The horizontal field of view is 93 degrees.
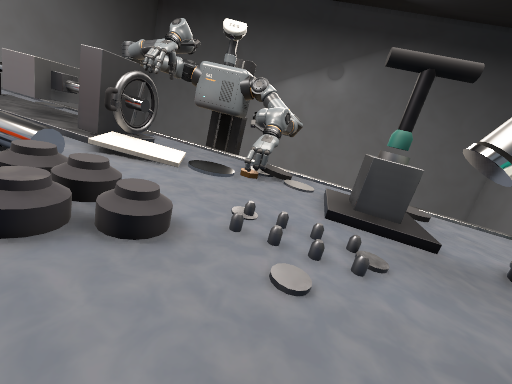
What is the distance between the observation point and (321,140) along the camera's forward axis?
12.140 ft

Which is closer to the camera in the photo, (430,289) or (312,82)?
(430,289)

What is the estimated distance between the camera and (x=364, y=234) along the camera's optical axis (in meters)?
0.563

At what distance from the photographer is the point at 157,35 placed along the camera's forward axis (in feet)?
13.101

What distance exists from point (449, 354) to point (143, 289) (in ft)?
1.091

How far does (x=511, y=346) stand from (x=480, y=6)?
12.711 feet

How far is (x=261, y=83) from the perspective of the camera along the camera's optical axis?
1.276 meters

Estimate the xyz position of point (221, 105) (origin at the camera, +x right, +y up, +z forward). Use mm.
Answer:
(-190, 477, 1350)

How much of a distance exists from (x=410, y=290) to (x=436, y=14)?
13.247 feet

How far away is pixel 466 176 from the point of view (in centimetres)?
332.8

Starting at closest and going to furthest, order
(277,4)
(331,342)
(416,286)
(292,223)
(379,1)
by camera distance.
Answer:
(331,342), (416,286), (292,223), (379,1), (277,4)

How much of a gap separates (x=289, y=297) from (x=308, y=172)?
144.62 inches

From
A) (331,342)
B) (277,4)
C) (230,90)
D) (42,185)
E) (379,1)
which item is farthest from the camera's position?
(277,4)

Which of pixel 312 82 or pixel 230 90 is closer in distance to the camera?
pixel 230 90

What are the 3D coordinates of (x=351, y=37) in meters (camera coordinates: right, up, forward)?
(1.295, 2.096, 3.319)

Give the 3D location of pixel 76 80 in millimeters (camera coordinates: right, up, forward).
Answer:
(-644, 400, 877)

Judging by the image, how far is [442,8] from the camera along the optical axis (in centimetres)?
286.5

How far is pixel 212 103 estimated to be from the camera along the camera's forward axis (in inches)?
53.60

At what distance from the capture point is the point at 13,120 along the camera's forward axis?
0.495 m

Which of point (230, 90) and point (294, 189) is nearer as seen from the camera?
point (294, 189)

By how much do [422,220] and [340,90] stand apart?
3148 millimetres

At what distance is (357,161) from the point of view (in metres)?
3.636

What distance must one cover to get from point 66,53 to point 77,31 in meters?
0.301
